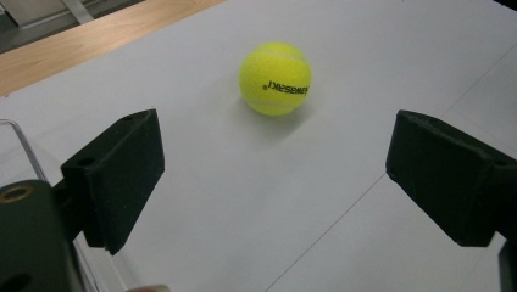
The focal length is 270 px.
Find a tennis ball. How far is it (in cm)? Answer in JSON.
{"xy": [276, 78], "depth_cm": 21.6}
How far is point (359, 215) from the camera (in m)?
0.219
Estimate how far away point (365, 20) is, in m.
0.357
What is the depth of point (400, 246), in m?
0.208
